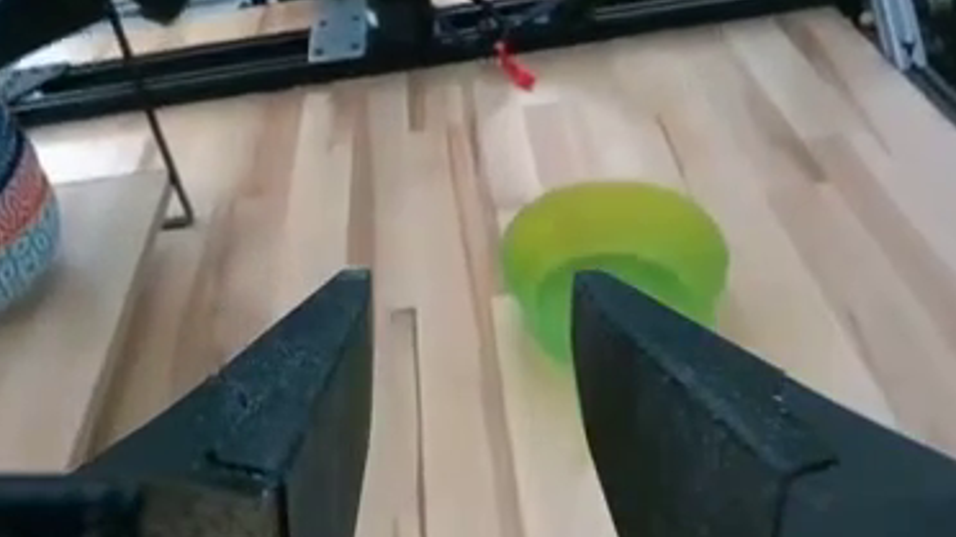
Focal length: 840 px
To be in line with the green bowl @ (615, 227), the fingertips should slide 11.5 cm to the right.
Looking down the gripper's axis, the fingertips are behind the green bowl by 34.6 cm.
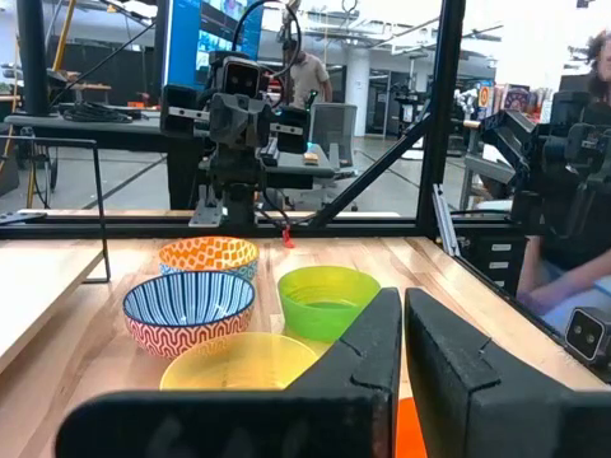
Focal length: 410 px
To be in line with the green bowl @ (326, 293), the fingertips should slide 6.0 cm to the left.
Looking down the gripper's axis, the fingertips are behind the green bowl by 36.5 cm.
